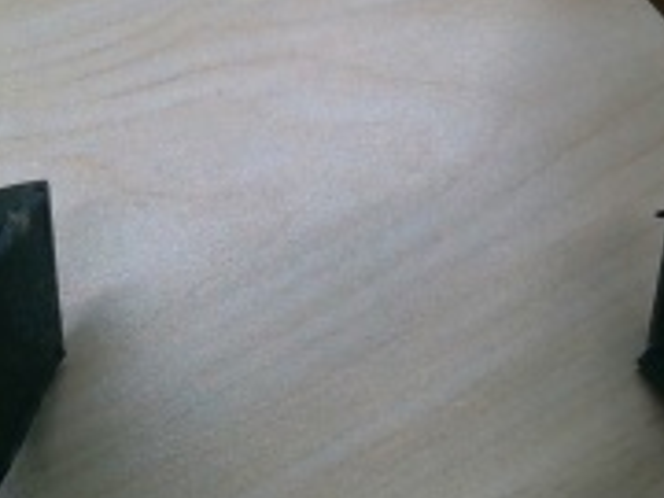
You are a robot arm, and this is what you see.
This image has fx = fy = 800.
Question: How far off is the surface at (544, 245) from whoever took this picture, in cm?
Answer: ~11 cm.

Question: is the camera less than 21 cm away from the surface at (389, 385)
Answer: Yes.

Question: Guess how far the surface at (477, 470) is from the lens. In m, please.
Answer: ~0.10 m.

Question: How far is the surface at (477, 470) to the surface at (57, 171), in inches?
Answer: ~3 in.

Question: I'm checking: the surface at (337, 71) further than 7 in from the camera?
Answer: No.

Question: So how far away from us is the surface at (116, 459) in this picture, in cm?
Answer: ~10 cm.

